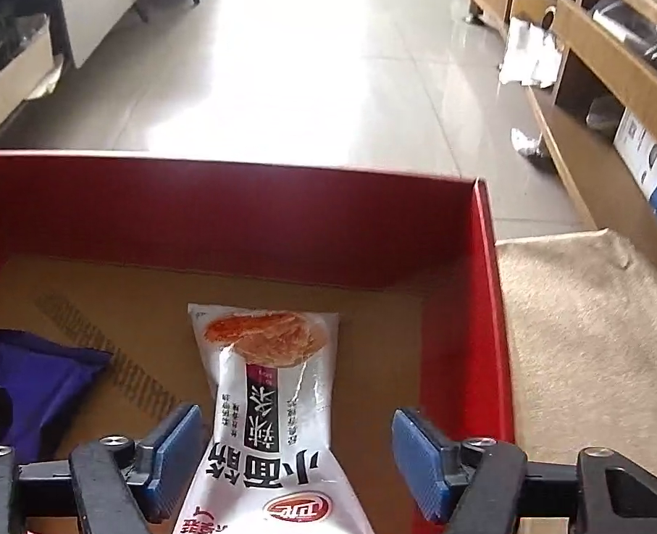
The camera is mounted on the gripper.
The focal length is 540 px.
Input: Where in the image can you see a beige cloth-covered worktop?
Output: <592, 352>
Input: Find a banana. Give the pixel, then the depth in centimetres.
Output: I don't see the banana anywhere in the frame.
